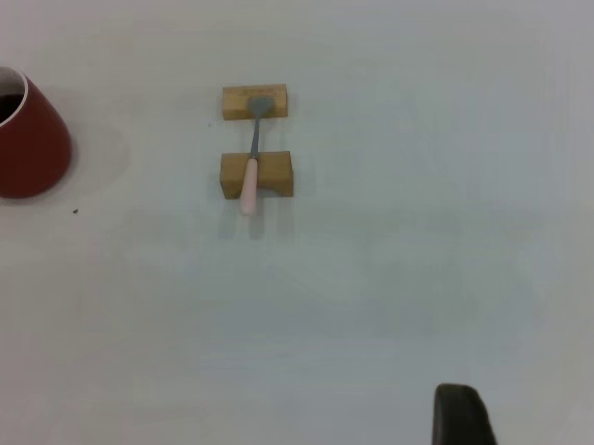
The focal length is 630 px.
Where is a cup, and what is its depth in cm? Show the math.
Pixel: (26, 135)
Endpoints: (36, 85), (36, 195)
Span in pixels = 195 − 85 = 110 px
Actual span ≈ 9.4 cm
Depth = focal length × actual span ÷ span in pixels = 630 × 9.4 ÷ 110 = 53.8 cm
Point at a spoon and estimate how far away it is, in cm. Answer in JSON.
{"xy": [252, 172], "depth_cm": 53.8}
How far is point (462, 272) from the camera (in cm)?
51.9
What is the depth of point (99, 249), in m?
0.535
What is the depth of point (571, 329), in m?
0.494
